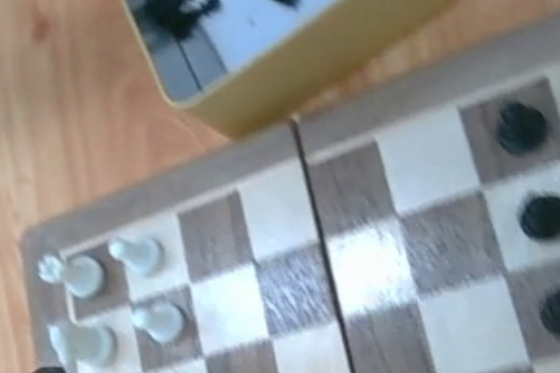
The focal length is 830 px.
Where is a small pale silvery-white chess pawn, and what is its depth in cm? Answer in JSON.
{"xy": [81, 275], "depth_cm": 35.7}
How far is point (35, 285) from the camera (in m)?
0.384
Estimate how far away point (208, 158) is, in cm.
34.1
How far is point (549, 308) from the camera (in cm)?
26.0
